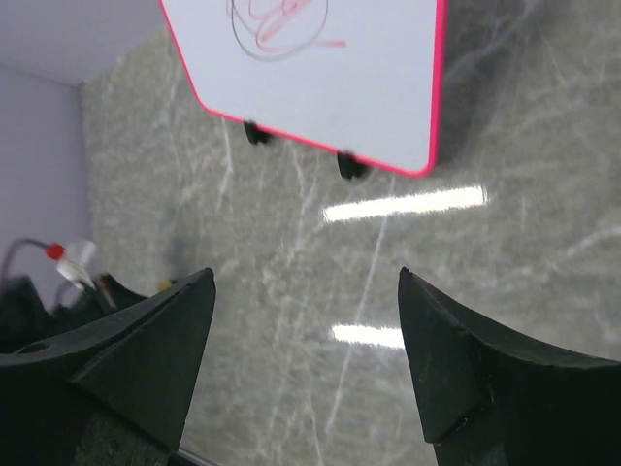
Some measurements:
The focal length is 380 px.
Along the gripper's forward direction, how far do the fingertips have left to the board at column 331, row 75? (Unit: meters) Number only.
0.234
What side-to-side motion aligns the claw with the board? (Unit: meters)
0.015 right
